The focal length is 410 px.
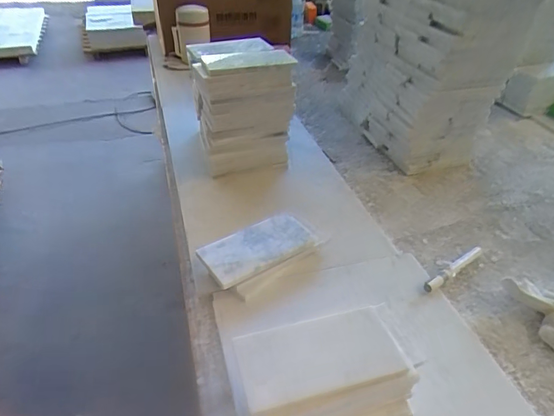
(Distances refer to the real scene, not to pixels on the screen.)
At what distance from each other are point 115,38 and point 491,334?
78.37 inches

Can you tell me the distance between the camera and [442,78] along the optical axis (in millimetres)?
725

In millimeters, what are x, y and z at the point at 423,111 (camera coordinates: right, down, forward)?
(272, -179, 766)

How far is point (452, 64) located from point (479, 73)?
5.6cm

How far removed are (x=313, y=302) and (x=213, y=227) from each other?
0.728 ft

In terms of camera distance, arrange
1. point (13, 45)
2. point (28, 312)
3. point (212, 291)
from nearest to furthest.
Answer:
1. point (212, 291)
2. point (28, 312)
3. point (13, 45)

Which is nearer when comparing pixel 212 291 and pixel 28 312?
pixel 212 291

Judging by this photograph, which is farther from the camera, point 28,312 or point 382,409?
point 28,312

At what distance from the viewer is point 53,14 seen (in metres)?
1.95

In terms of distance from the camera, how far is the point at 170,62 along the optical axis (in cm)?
101.3

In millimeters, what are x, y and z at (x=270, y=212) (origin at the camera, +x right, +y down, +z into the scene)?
(-11, 8, 679)

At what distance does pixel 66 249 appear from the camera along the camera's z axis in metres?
1.54

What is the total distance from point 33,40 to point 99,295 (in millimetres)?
1154

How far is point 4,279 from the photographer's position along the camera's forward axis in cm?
140.1

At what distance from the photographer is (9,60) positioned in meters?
1.88

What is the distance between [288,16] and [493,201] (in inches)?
44.03

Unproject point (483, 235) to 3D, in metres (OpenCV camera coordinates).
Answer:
(0.336, 0.045, 0.675)

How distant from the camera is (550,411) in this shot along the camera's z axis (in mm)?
450

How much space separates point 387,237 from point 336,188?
0.438ft

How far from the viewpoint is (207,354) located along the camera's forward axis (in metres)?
0.49

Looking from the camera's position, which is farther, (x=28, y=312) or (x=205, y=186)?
(x=28, y=312)

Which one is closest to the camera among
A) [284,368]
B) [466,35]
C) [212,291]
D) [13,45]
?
[284,368]

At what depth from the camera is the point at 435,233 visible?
2.224 feet
